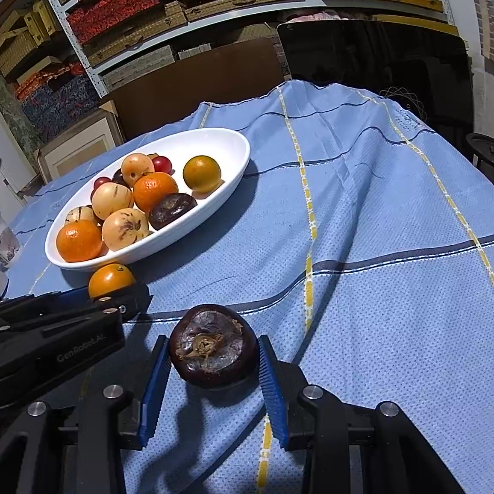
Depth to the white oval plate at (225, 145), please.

28.7 centimetres.

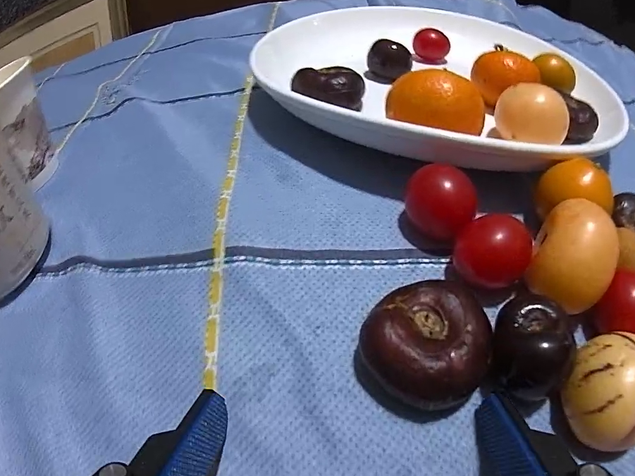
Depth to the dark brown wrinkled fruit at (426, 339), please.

11.2 centimetres.

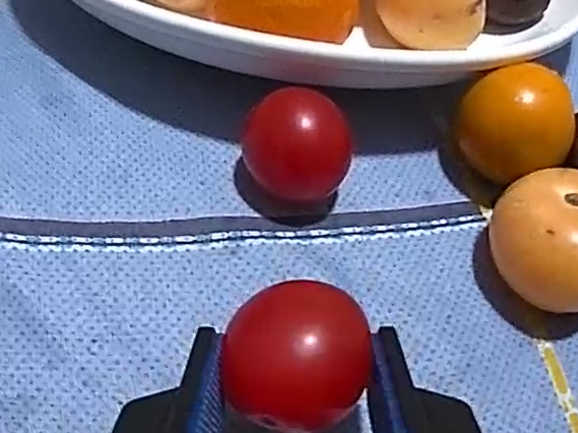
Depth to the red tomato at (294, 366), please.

10.7 centimetres.

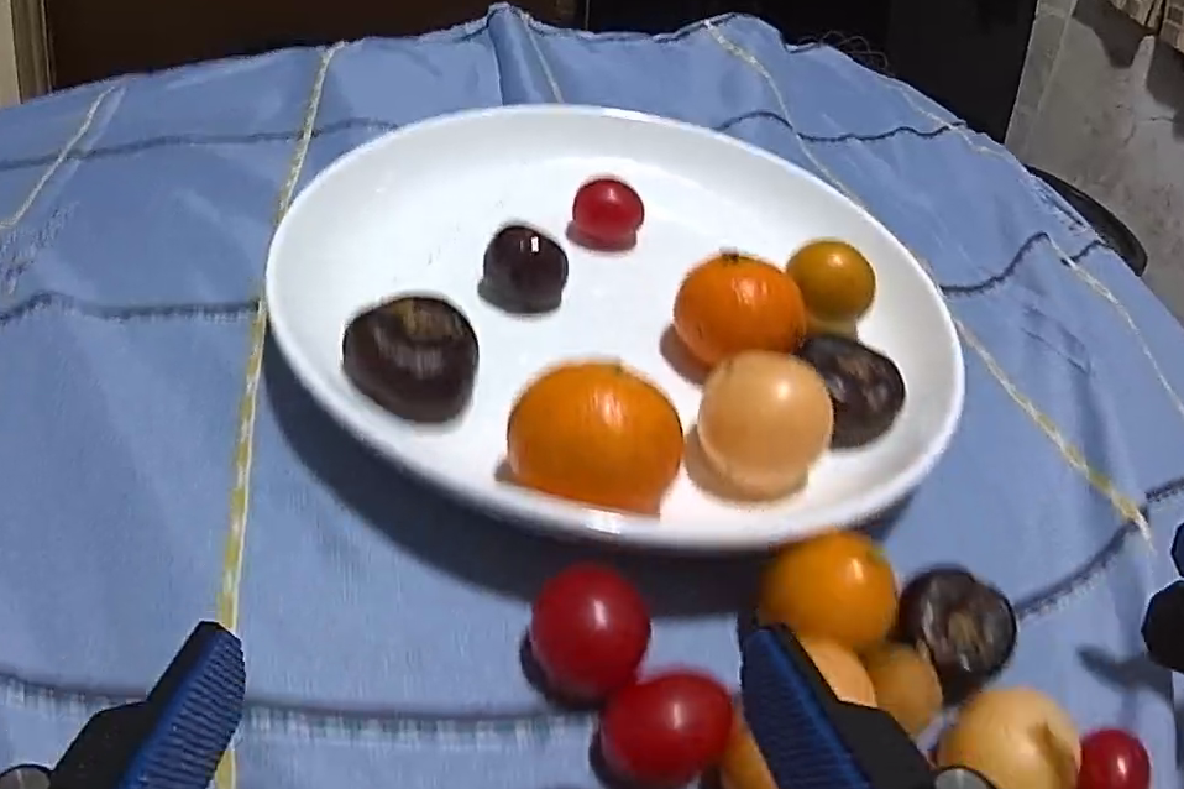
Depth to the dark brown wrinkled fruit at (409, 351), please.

23.1 centimetres.

